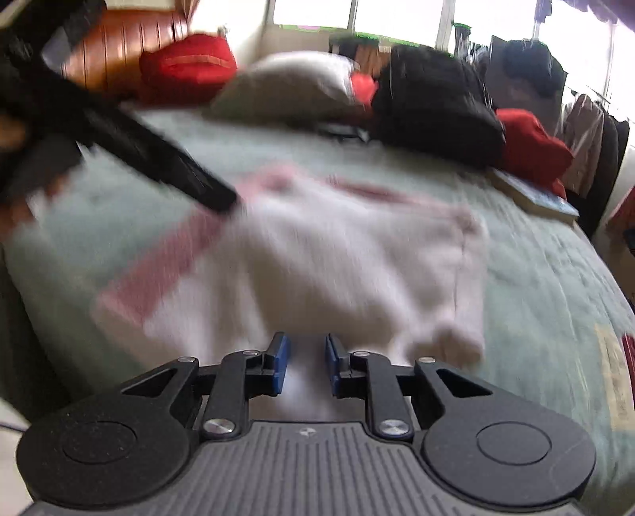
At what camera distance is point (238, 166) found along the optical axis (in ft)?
1.40

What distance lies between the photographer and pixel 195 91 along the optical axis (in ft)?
2.85

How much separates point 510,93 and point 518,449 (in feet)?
6.56

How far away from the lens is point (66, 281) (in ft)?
0.66

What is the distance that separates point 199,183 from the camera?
13.6 centimetres

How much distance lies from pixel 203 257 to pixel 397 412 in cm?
16.0

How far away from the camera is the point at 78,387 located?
139mm

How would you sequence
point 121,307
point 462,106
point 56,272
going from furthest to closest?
point 462,106 > point 56,272 > point 121,307

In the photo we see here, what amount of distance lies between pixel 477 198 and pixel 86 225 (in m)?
0.61

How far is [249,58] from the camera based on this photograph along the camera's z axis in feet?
6.94

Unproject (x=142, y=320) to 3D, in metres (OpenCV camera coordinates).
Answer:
(-0.099, 0.029, 0.156)

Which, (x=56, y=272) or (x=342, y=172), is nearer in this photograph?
(x=56, y=272)

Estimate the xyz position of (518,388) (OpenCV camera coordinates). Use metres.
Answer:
(0.163, 0.090, 0.173)

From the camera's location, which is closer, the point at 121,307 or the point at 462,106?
the point at 121,307

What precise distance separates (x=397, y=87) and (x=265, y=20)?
8.189 feet

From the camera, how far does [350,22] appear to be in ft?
6.06

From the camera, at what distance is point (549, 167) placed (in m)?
0.66

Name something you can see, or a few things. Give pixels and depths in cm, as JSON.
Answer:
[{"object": "sweater", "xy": [337, 258], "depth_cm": 19.7}]
